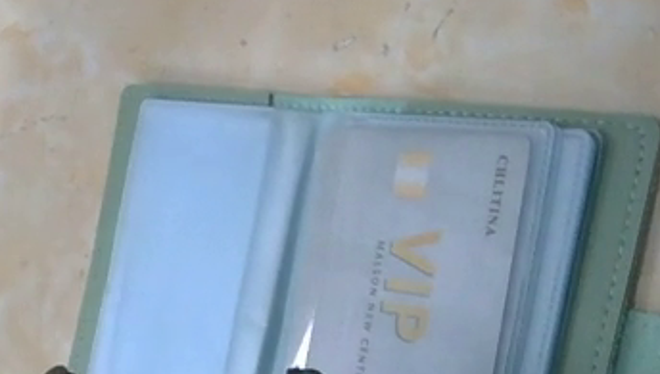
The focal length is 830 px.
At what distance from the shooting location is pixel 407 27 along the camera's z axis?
0.22m

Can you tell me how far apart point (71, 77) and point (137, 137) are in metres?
0.05

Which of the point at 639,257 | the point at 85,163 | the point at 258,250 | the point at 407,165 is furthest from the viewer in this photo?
the point at 85,163

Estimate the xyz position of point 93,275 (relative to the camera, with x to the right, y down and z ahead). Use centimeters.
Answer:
(-7.7, 2.8, 26.1)

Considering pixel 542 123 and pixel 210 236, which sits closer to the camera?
pixel 542 123

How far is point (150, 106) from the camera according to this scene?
0.839 ft

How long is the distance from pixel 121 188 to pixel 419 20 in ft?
0.35

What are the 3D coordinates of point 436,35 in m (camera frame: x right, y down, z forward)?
(0.026, -0.038, 0.220)

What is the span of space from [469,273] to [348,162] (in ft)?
0.14

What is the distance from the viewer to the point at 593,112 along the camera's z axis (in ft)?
0.64

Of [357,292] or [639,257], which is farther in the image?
[357,292]

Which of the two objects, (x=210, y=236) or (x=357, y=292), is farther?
(x=210, y=236)

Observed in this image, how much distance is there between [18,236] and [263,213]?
11.8 centimetres

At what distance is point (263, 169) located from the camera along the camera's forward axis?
22.9 centimetres

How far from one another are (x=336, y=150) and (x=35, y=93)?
0.461 feet

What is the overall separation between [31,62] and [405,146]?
0.17 meters

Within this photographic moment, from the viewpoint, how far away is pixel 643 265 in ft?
0.61

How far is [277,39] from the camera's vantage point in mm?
246

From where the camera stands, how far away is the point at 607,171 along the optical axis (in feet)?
0.62

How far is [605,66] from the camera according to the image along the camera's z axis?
0.646 ft

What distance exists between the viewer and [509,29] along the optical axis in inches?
8.27

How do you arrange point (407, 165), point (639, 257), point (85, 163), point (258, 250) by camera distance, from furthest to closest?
point (85, 163) > point (258, 250) > point (407, 165) > point (639, 257)

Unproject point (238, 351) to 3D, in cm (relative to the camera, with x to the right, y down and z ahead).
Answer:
(-2.5, 4.5, 22.4)
